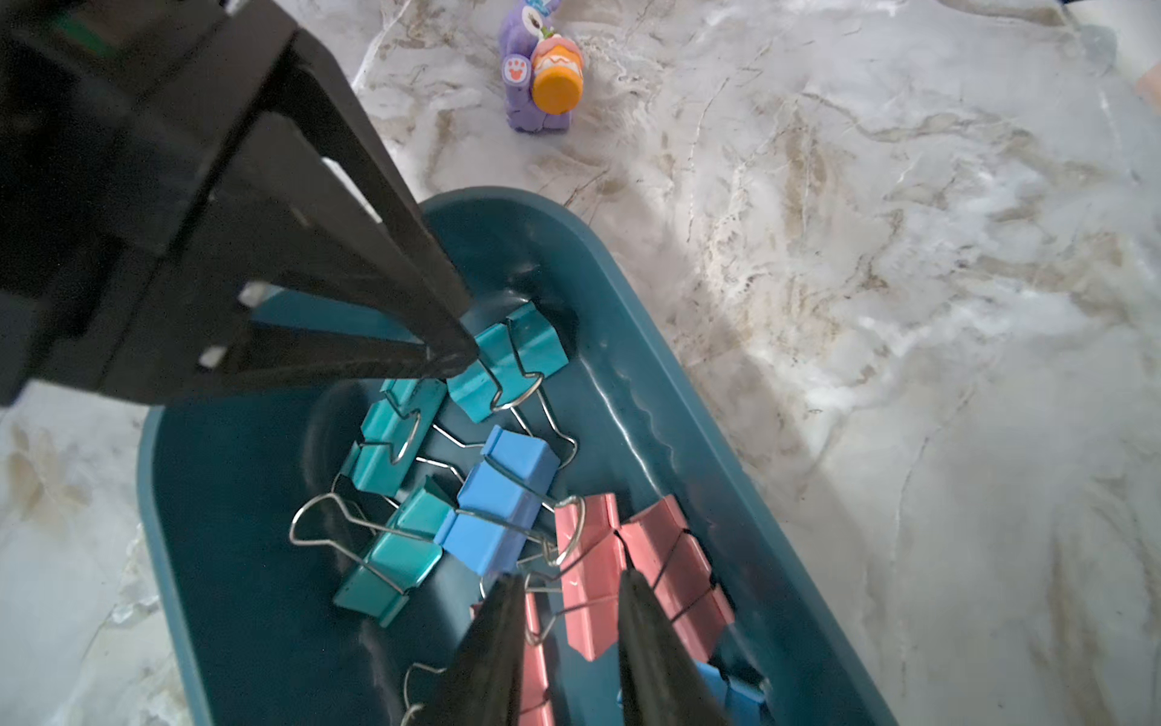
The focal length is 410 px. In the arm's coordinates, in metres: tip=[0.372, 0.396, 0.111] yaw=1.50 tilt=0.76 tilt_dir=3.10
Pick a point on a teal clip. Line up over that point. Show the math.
Teal clip: at (514, 351)
Going straight down, the gripper lands at: (578, 554)
Gap right in the picture ≈ -0.027 m
Gap up in the picture ≈ 0.075 m
Picture right, in the arm's axes = (cos(yaw), sin(yaw)) = (cos(1.50), sin(1.50)) = (0.071, 0.997)
Picture up, in the arm's axes = (-sin(yaw), cos(yaw)) = (-0.997, 0.071)
Move = gap right × picture right + gap up × picture up = -0.027 × (0.071, 0.997) + 0.075 × (-0.997, 0.071) = (-0.077, -0.022) m
Goal = tip + move = (0.372, 0.396) + (-0.077, -0.022) = (0.295, 0.374) m
Distance to move = √((-0.077)² + (-0.022)²) = 0.080 m
Lined up already (within 0.02 m)? 0.080 ≥ 0.02, so no
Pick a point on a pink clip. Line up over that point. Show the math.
Pink clip: at (590, 564)
Going straight down, the gripper lands at: (578, 554)
Gap right in the picture ≈ 0.005 m
Gap up in the picture ≈ -0.004 m
Picture right, in the arm's axes = (cos(yaw), sin(yaw)) = (cos(1.50), sin(1.50)) = (0.071, 0.997)
Picture up, in the arm's axes = (-sin(yaw), cos(yaw)) = (-0.997, 0.071)
Move = gap right × picture right + gap up × picture up = 0.005 × (0.071, 0.997) + (-0.004) × (-0.997, 0.071) = (0.004, 0.005) m
Goal = tip + move = (0.372, 0.396) + (0.004, 0.005) = (0.376, 0.401) m
Distance to move = √(0.004² + 0.005²) = 0.006 m
Lined up already (within 0.02 m)? 0.006 < 0.02, so yes
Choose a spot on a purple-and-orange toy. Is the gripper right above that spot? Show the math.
Purple-and-orange toy: at (539, 77)
Going straight down, the gripper lands at: (578, 554)
Gap right in the picture ≈ -0.019 m
Gap up in the picture ≈ 0.197 m
Picture right, in the arm's axes = (cos(yaw), sin(yaw)) = (cos(1.50), sin(1.50)) = (0.071, 0.997)
Picture up, in the arm's axes = (-sin(yaw), cos(yaw)) = (-0.997, 0.071)
Move = gap right × picture right + gap up × picture up = -0.019 × (0.071, 0.997) + 0.197 × (-0.997, 0.071) = (-0.198, -0.005) m
Goal = tip + move = (0.372, 0.396) + (-0.198, -0.005) = (0.174, 0.391) m
Distance to move = √((-0.198)² + (-0.005)²) = 0.198 m
Lined up (within 0.02 m)? 0.198 ≥ 0.02, so no
